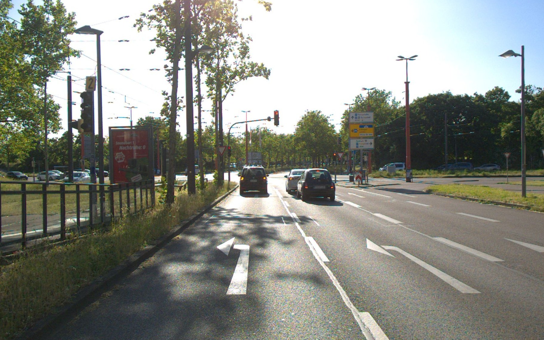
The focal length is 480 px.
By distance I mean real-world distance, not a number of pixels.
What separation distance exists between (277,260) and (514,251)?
469cm

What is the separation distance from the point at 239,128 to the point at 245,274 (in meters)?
40.3

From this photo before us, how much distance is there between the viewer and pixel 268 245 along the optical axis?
9903 millimetres

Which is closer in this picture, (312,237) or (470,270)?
(470,270)

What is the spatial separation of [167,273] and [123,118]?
105 ft

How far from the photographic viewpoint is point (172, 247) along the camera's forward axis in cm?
952

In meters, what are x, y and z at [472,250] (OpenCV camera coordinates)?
(3.91, 1.50, 9.39)

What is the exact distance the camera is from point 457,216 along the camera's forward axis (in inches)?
633

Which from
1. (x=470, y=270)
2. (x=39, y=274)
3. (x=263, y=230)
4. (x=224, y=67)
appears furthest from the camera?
(x=224, y=67)

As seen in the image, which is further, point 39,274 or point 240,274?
point 240,274

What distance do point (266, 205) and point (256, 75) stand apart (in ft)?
47.9

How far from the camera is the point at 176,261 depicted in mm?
8125

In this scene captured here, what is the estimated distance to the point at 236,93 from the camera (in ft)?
112

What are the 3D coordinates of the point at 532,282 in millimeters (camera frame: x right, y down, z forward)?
(3686, 1510, 6808)

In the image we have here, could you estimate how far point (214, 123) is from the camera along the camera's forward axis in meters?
33.7

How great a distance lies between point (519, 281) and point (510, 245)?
3.46 meters

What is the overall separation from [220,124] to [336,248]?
27244 mm

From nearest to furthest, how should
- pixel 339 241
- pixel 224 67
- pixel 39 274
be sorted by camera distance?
pixel 39 274 → pixel 339 241 → pixel 224 67

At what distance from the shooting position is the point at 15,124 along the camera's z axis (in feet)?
167

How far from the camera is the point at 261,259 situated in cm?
838

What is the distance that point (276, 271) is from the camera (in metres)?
7.34

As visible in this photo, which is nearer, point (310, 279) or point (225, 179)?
point (310, 279)

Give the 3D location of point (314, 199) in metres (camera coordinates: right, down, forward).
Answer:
(2.17, 1.43, 24.67)
